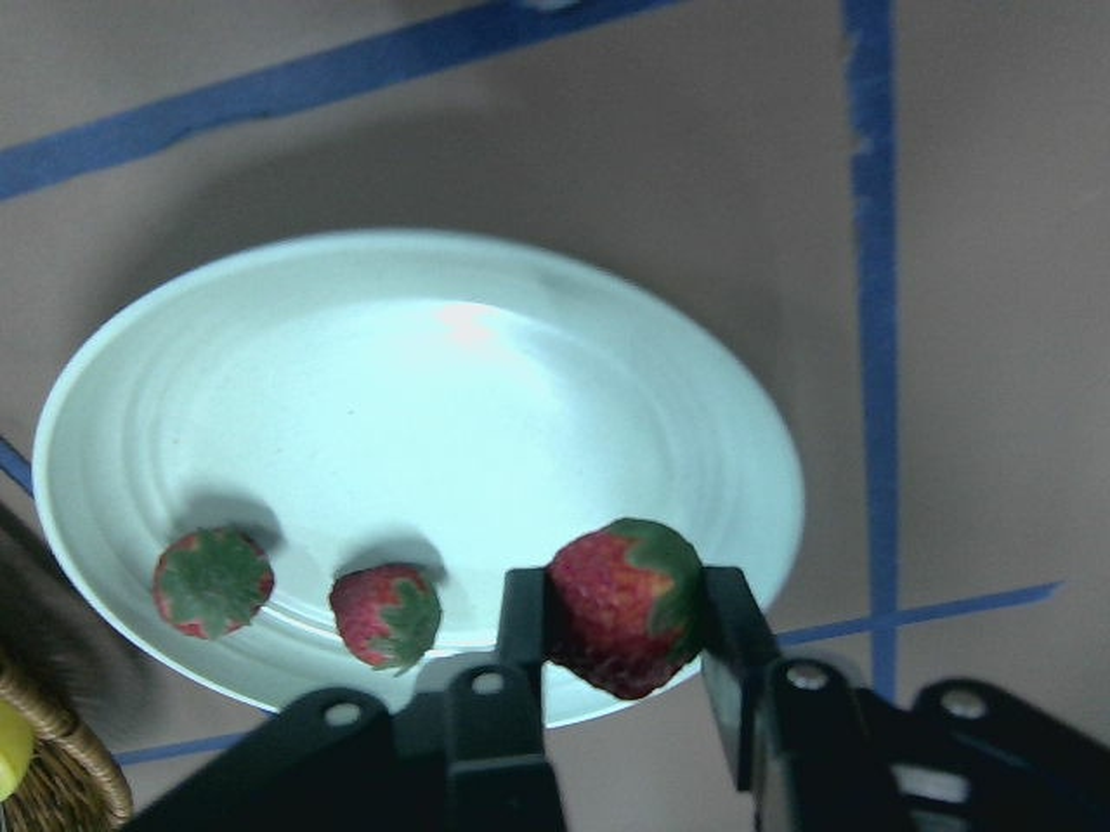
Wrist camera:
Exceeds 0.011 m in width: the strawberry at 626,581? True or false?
True.
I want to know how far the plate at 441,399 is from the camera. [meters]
Around 0.21 m.
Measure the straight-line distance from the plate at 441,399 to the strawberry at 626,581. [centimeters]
Approximately 9 cm.
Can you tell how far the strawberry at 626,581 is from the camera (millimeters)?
I'd say 136 mm.
